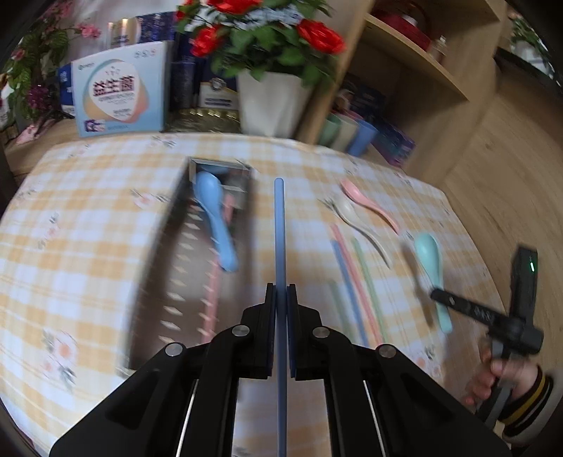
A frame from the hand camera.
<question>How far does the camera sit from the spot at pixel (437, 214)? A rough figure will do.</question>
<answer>roughly 49 cm</answer>
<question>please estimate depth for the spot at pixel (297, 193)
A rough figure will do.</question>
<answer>roughly 35 cm</answer>
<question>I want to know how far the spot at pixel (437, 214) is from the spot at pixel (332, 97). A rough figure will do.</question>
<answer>roughly 42 cm</answer>
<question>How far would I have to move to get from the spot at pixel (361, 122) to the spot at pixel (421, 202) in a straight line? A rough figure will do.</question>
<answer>roughly 28 cm</answer>
